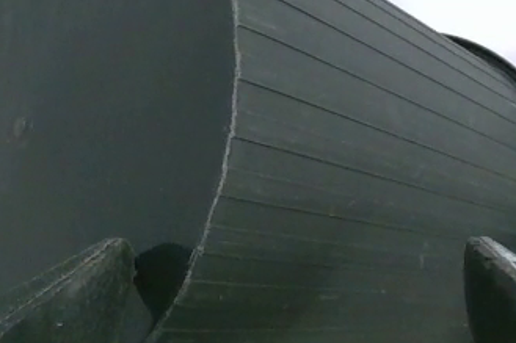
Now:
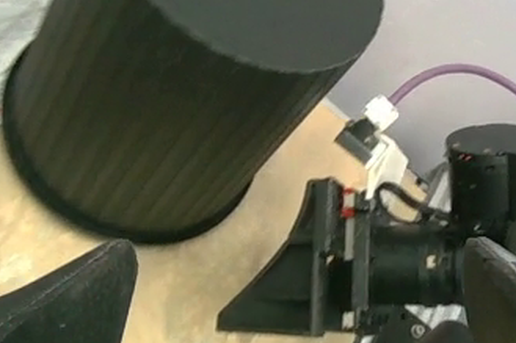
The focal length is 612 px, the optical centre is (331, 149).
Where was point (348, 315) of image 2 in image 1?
out of view
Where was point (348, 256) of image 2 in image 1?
out of view
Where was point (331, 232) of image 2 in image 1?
out of view
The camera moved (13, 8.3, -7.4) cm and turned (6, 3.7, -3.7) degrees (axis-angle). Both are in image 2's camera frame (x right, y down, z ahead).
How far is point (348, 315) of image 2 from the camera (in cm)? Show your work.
Match in image 1: out of view, so can't triangulate
Depth by eye ≈ 40.3 cm
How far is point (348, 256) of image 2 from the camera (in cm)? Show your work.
Match in image 1: out of view, so can't triangulate
Depth by eye ≈ 41.2 cm
